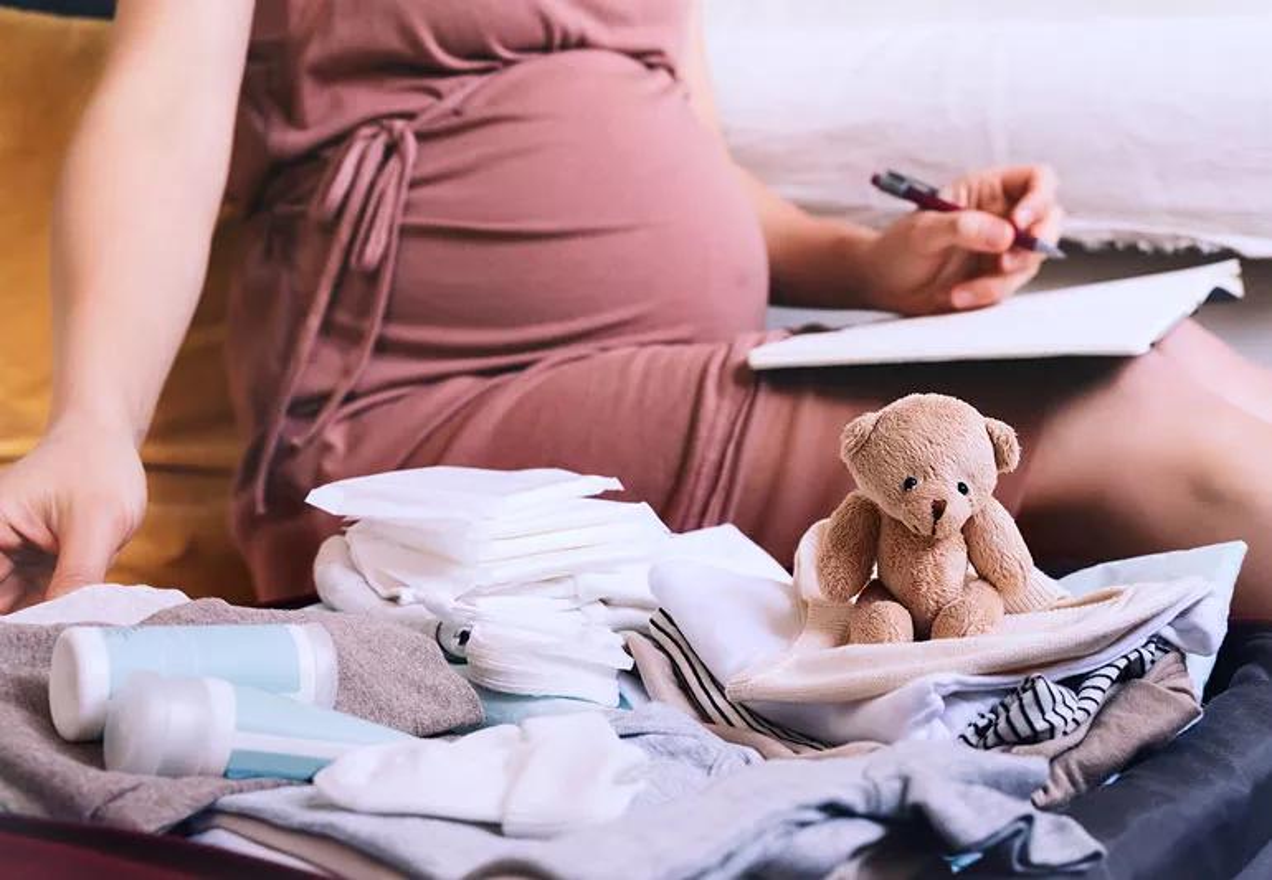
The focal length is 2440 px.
* **the white notebook span:** 0.30 metres
* **the white fabric pile at (499, 570) len:** 0.19 metres
